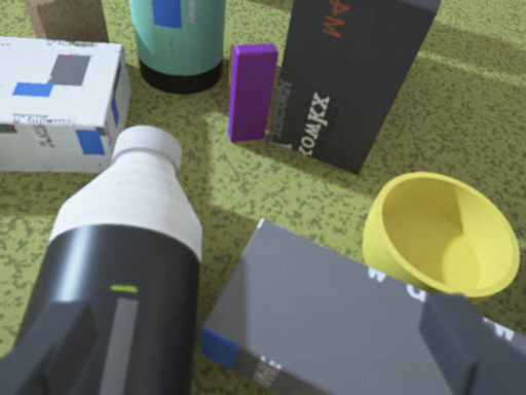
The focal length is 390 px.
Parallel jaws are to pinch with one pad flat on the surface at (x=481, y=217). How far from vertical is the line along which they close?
87°
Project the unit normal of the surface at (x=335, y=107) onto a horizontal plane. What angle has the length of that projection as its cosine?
0°
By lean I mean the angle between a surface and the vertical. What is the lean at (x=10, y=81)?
90°
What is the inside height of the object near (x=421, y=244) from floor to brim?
2.3 centimeters
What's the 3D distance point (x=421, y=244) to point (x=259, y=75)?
12.0 centimeters
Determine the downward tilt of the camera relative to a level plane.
52°
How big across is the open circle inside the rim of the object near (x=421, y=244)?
6.0 centimeters
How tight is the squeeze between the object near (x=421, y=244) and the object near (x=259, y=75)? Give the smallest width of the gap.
7.7 centimeters
